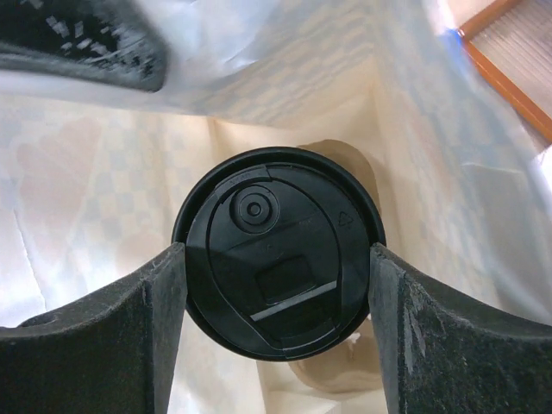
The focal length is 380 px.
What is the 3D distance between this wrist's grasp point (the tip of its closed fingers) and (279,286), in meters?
0.01

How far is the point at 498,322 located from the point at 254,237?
87 mm

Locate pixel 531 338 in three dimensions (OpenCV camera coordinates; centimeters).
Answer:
(3.5, 1.8, 5.0)

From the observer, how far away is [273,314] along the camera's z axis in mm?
141

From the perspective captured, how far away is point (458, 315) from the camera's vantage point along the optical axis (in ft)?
0.25

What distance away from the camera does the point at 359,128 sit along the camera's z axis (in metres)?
0.31

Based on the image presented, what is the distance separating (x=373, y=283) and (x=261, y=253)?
1.67 inches

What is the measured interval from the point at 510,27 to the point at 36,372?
607 mm

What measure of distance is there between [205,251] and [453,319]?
0.300 ft

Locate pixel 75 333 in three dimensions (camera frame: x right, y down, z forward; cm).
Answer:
(-3.6, 2.2, 6.6)

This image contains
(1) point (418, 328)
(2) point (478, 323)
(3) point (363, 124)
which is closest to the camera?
(2) point (478, 323)

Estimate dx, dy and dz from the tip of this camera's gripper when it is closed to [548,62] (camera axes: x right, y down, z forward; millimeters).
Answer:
(346, -202, 319)

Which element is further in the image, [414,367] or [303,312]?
[303,312]

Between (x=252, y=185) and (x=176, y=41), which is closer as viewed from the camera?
(x=176, y=41)

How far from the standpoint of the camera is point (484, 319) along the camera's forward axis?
0.07m

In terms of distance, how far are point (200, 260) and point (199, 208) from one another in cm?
1.9

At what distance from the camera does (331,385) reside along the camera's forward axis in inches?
11.53

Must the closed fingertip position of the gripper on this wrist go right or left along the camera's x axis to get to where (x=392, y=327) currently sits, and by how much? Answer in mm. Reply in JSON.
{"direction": "right", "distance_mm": 34}

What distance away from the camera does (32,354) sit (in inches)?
2.16

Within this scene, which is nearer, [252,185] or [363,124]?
[252,185]

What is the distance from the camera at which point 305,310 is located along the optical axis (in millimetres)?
141

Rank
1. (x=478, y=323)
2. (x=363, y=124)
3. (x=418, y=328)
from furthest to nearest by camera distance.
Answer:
(x=363, y=124) > (x=418, y=328) > (x=478, y=323)

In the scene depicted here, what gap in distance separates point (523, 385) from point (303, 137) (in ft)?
0.91

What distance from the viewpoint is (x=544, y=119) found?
0.42 metres

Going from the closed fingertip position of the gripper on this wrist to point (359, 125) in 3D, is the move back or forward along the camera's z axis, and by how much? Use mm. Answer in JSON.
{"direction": "forward", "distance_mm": 160}

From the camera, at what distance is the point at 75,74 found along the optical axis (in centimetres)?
9.2

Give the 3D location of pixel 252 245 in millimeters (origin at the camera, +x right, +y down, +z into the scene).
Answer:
(-9, 14, 141)
